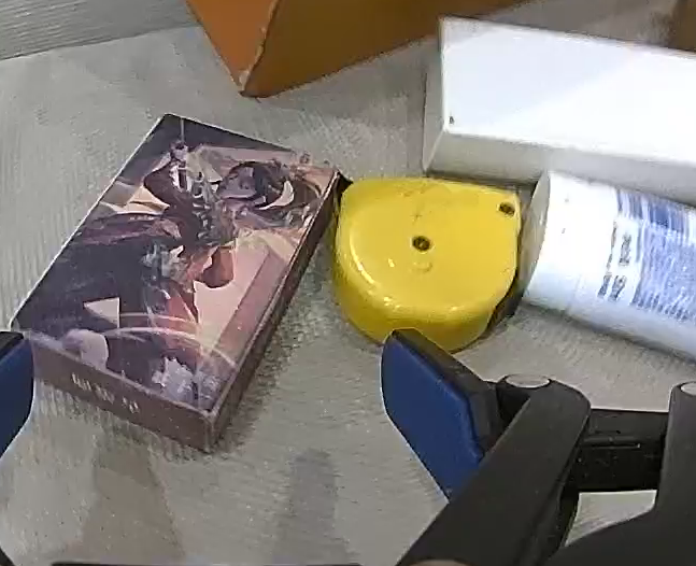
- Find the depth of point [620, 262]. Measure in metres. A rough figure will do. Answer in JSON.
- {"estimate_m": 0.22}
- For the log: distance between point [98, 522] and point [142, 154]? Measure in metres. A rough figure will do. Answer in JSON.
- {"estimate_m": 0.10}
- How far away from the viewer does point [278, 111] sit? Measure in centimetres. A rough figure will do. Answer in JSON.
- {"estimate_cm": 27}
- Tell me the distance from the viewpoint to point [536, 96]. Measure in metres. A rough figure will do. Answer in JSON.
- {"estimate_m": 0.24}
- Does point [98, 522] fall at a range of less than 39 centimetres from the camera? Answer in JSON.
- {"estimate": true}
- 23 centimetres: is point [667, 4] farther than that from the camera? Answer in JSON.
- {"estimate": true}
